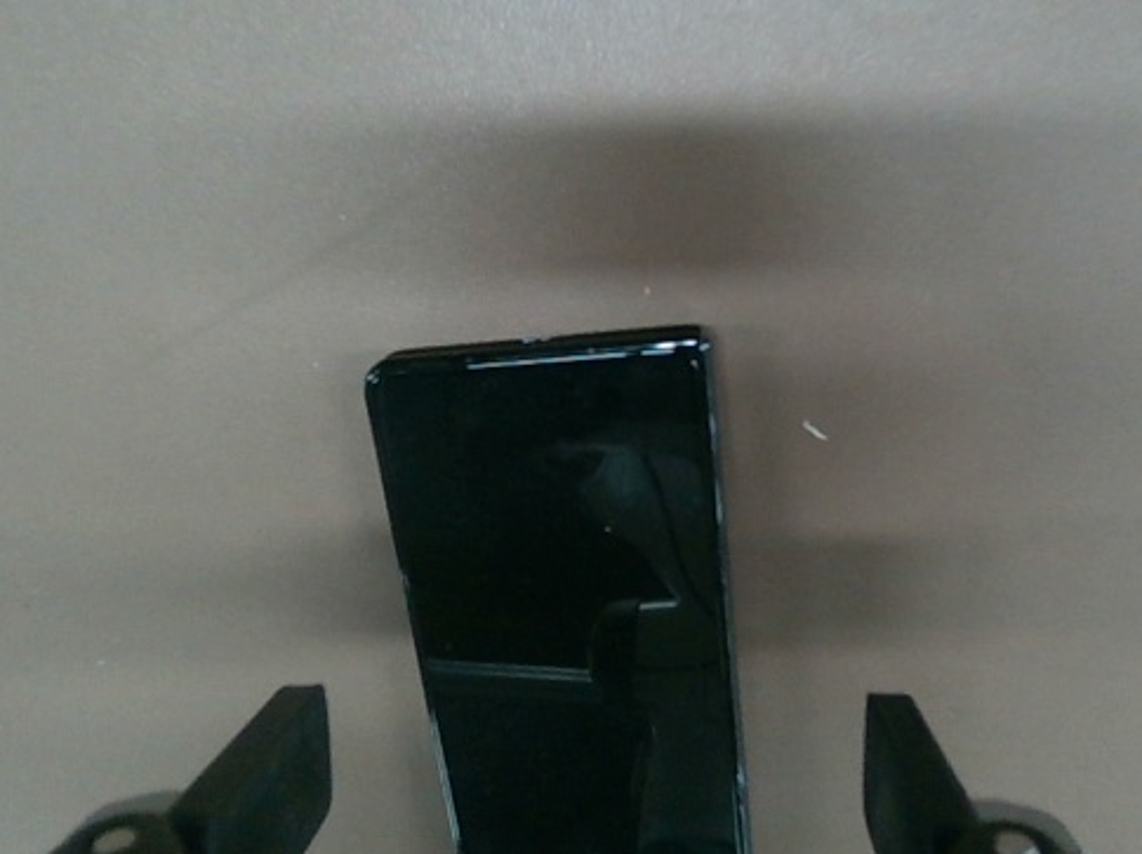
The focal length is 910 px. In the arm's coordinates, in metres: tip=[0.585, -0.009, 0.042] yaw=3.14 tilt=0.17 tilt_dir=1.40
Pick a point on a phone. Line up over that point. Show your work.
Phone: pixel (566, 615)
Where the gripper would land: (618, 612)
Gap right in the image ~ -0.011 m
Gap up in the image ~ -0.001 m
Image right, in the arm's axes = (cos(yaw), sin(yaw)) = (cos(3.14), sin(3.14)) = (-1.000, 0.002)
Image up, in the arm's axes = (-sin(yaw), cos(yaw)) = (-0.002, -1.000)
Move = gap right * image right + gap up * image up = -0.011 * (-1.000, 0.002) + (-0.001) * (-0.002, -1.000) = (0.011, 0.001) m
Goal = tip + move = (0.585, -0.009) + (0.011, 0.001) = (0.596, -0.008) m
Distance to move = sqrt(0.011**2 + 0.001**2) = 0.011 m
Lined up before moving (within 0.02 m)? 0.011 < 0.02, so yes
